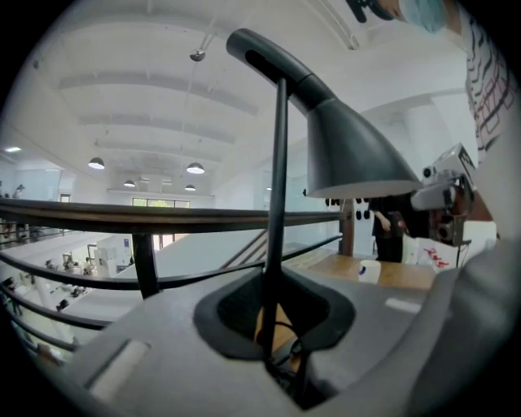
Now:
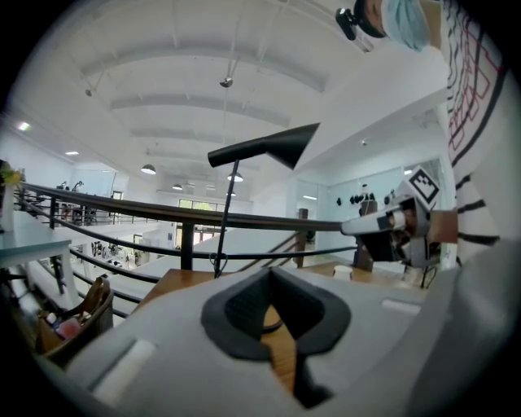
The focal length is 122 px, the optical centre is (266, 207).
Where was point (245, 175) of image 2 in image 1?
[206, 166]
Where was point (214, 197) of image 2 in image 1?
[171, 193]
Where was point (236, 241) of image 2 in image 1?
[204, 242]
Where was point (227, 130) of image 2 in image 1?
[188, 116]
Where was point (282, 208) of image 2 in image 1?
[249, 201]
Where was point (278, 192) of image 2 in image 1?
[244, 185]
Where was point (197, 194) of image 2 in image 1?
[152, 190]
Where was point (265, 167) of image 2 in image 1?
[228, 158]
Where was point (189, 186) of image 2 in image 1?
[142, 181]
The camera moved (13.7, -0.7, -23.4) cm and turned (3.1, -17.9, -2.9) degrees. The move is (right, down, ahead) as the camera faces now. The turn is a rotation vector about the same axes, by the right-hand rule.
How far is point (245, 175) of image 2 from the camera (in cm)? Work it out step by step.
In image 1: (206, 166)
Lens distortion: small
Corrected for the turn = (206, 166) rotated by (-3.1, 17.9, 2.9) degrees = (250, 175)
Parallax in x = 250 - 245 = 5 px, too small to triangulate
Depth ~ 696.6 cm
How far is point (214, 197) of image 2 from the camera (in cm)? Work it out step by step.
In image 1: (171, 193)
Lens distortion: too large to triangulate
Depth ~ 743.9 cm
